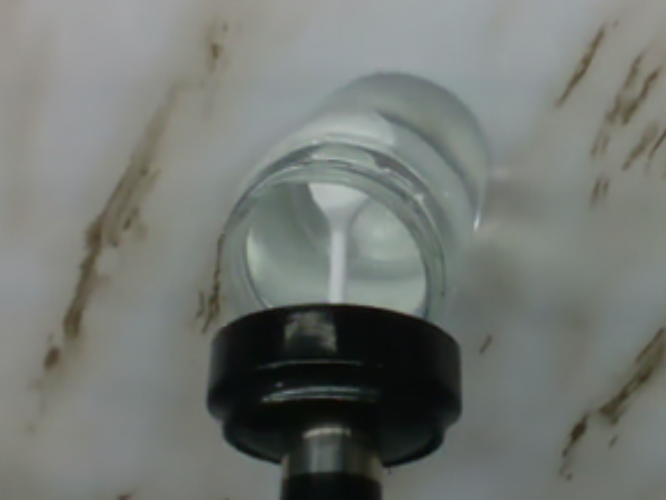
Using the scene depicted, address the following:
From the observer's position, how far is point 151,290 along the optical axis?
39.8 centimetres

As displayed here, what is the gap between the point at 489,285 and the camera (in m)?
0.365

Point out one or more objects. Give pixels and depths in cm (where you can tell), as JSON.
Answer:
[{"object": "clear glass jar", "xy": [354, 197]}, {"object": "black lid", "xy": [334, 371], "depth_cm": 23.8}]

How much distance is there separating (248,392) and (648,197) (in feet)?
0.536

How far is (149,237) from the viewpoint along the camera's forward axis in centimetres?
39.0

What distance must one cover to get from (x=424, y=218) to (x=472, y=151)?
9.6cm

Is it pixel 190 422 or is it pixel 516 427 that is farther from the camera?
pixel 190 422

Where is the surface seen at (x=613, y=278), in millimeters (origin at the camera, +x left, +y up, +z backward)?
(-96, -10, -353)

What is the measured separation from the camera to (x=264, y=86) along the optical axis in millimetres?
358

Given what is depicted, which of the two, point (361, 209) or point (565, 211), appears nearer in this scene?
point (361, 209)

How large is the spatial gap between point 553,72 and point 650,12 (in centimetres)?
3.5

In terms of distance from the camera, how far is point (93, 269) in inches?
15.79

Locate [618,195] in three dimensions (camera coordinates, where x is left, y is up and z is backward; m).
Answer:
(-0.095, 0.018, -0.342)

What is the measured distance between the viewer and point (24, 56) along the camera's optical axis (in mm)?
376

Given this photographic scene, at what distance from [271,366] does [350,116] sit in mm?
88

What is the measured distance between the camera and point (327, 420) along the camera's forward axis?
245mm

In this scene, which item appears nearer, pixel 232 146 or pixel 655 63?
pixel 655 63

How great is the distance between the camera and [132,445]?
426mm
